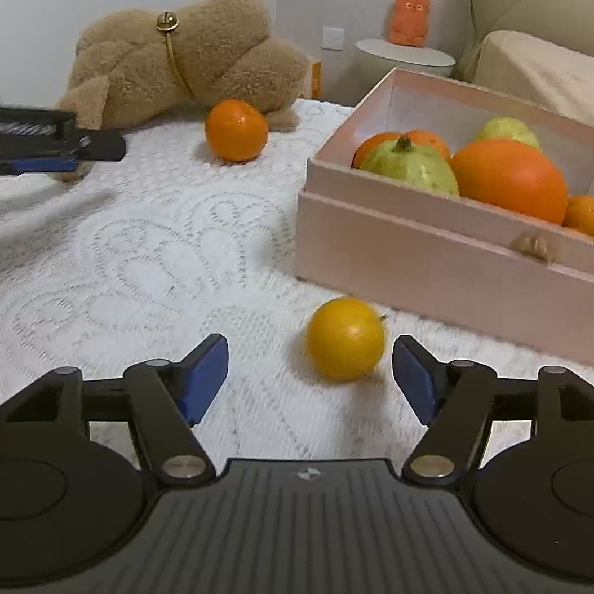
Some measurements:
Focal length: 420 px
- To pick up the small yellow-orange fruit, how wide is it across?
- About 3.3 cm.
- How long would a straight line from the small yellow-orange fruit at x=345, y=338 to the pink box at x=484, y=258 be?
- About 6.9 cm.
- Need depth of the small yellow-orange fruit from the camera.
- About 15.4 cm.
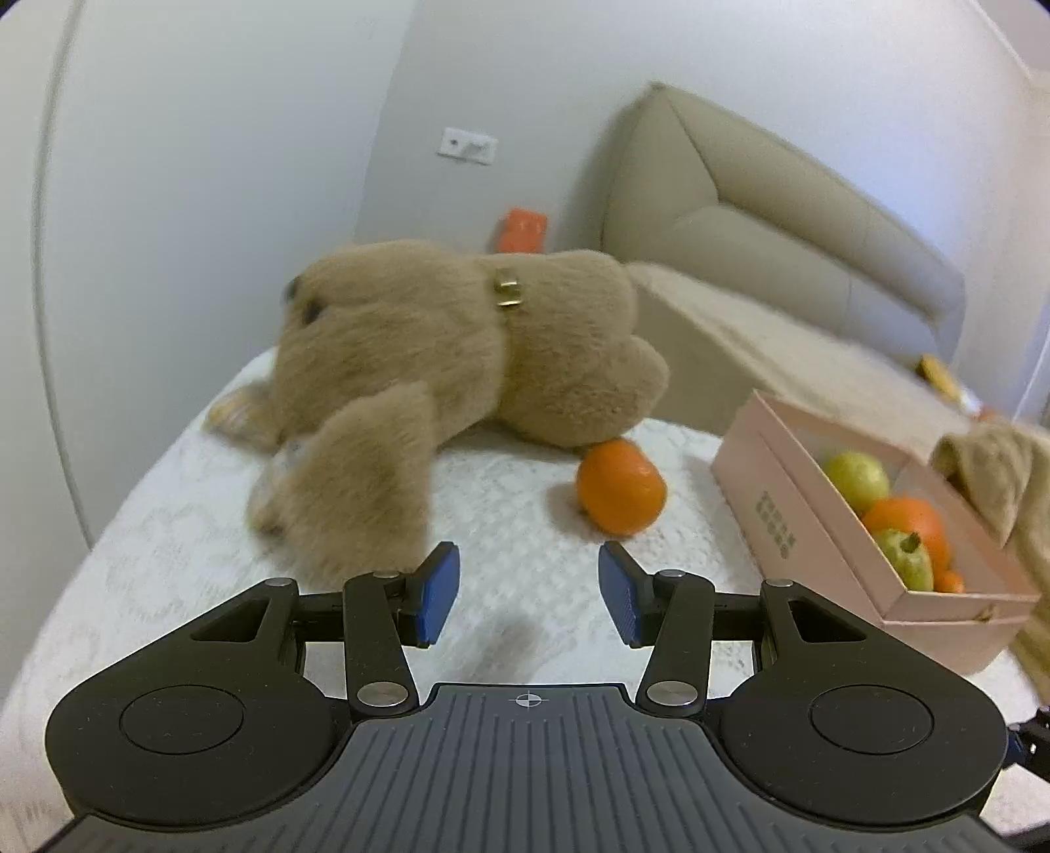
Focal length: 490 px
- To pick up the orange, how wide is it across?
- About 4.2 cm.
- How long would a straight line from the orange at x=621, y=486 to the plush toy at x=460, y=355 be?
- About 9.7 cm.
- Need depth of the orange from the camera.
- About 23.1 cm.
